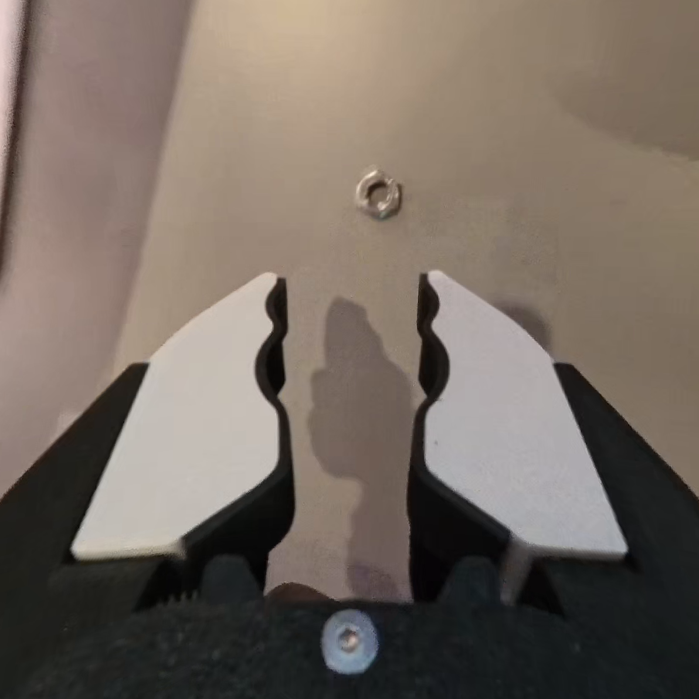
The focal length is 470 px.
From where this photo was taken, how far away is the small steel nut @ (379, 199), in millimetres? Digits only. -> 194
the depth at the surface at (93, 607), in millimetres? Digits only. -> 59
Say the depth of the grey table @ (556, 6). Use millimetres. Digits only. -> 162
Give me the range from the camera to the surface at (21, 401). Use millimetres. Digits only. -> 246
